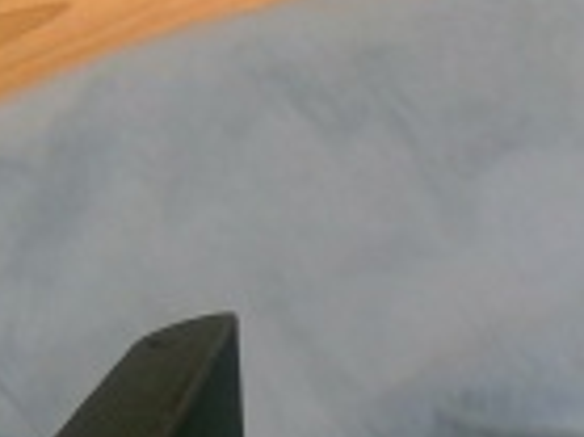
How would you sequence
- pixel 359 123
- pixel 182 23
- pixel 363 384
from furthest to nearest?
pixel 182 23
pixel 359 123
pixel 363 384

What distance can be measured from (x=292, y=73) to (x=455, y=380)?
0.218 ft

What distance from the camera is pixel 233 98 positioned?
0.578 feet

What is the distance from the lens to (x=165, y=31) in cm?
20.1

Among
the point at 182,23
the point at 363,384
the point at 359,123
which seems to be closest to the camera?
the point at 363,384

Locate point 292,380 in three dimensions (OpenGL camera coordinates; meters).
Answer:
(0.000, -0.027, -0.153)

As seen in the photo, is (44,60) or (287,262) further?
(44,60)

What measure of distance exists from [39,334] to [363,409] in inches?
2.19

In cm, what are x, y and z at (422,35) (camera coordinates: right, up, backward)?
(2.6, 3.6, -18.5)

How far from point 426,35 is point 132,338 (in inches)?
3.27

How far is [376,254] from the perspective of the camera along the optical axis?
16.6cm

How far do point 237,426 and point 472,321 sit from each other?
0.068m

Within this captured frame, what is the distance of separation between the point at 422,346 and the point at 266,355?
0.089 feet

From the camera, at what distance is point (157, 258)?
16.4cm

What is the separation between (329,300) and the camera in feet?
0.531

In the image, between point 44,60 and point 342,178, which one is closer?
point 342,178

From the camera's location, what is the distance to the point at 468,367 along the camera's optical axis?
15.5cm

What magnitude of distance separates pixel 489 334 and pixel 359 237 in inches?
1.16

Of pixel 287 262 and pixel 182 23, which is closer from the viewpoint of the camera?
pixel 287 262

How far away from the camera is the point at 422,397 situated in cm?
15.2

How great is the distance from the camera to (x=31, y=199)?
168 mm

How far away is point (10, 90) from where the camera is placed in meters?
0.190

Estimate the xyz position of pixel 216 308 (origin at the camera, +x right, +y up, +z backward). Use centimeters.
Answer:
(-1.3, -1.6, -15.9)
